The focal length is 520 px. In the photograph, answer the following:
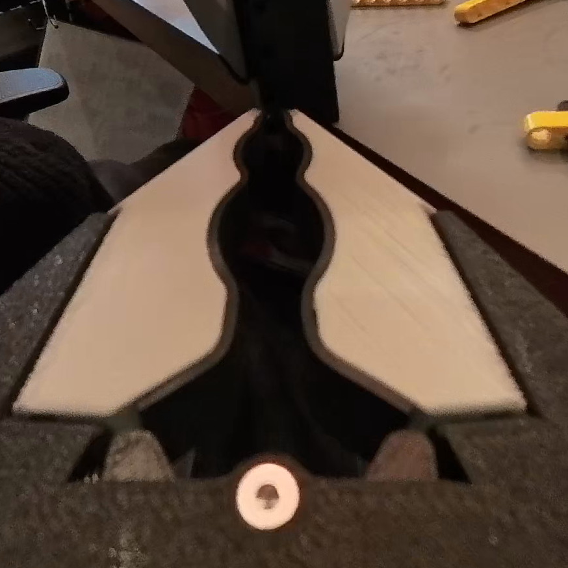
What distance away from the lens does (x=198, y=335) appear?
7.7cm

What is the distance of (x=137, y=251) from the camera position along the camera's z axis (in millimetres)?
88

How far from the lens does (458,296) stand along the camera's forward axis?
0.082m

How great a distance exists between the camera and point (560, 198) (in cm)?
12.2

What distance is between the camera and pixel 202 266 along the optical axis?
86 mm

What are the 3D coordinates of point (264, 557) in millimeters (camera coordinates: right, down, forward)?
(-2, 24, 55)

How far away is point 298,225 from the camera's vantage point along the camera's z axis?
0.142m

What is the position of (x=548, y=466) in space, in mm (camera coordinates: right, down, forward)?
(30, 19, 65)

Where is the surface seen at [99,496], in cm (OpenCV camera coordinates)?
(-1.8, 2.0, 5.8)

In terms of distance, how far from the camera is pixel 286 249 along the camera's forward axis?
0.154 m

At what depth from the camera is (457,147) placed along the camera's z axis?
0.143 meters

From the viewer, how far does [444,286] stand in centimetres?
8.4
